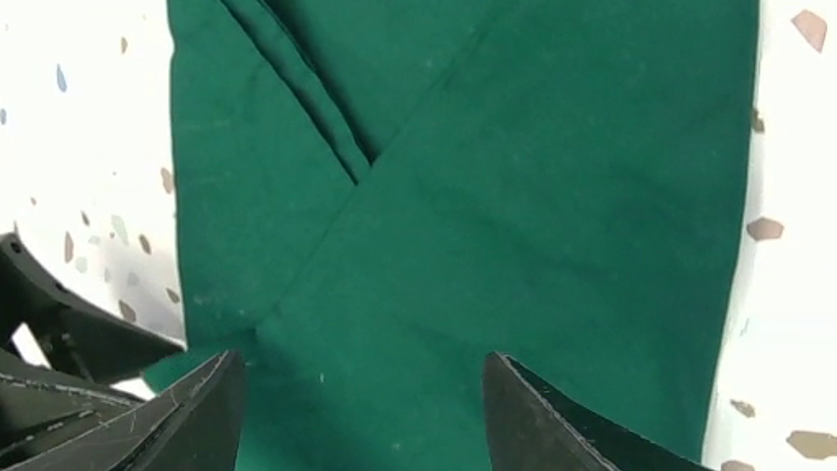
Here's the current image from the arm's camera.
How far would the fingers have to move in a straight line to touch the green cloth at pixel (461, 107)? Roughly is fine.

approx. 136 millimeters

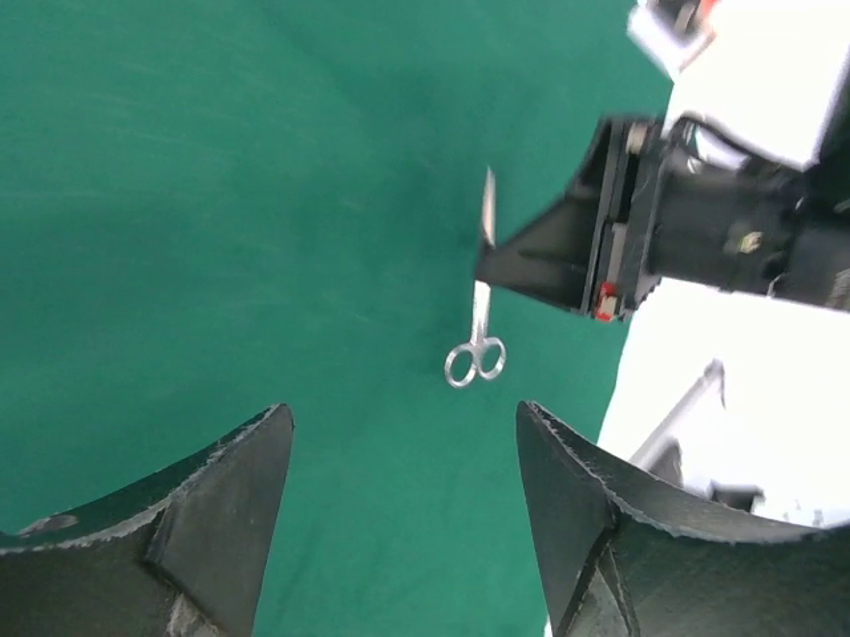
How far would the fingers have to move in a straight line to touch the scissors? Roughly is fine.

approx. 218 millimeters

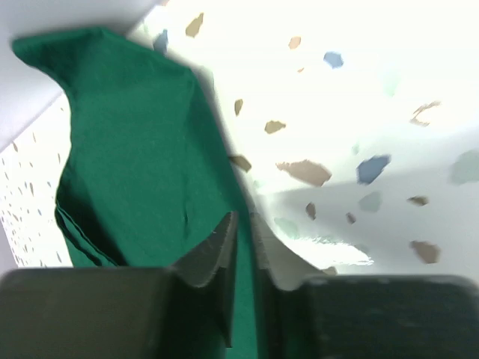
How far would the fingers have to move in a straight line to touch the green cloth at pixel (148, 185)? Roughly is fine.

approx. 108 millimeters

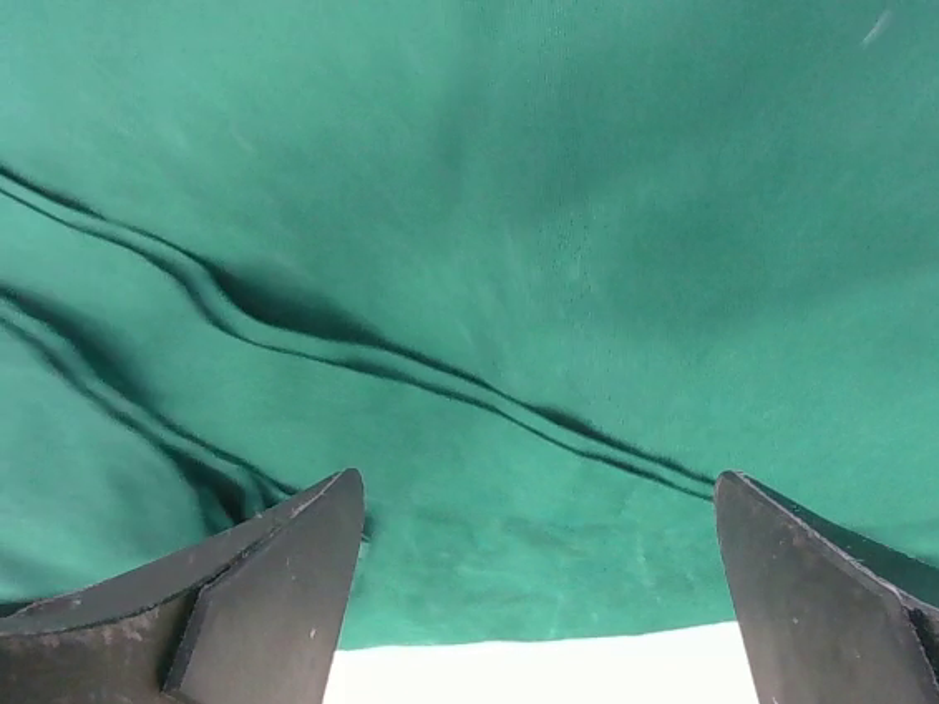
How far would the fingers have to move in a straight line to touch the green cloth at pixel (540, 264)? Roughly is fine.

approx. 66 millimeters

